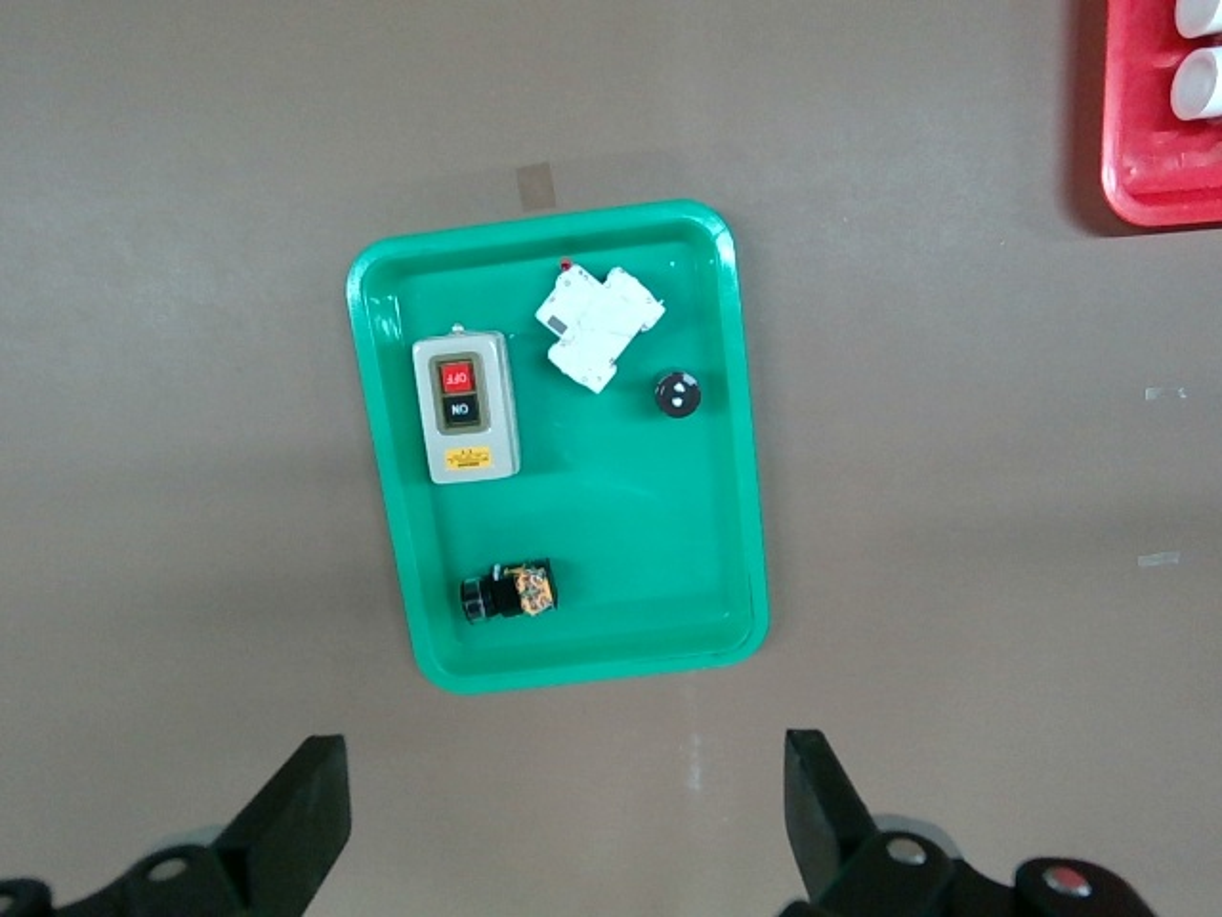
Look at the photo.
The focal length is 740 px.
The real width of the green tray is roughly 26 centimeters.
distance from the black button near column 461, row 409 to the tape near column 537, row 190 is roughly 16 centimeters
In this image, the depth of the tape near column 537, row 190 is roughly 51 centimeters.
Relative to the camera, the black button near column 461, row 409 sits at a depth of 49 centimeters.
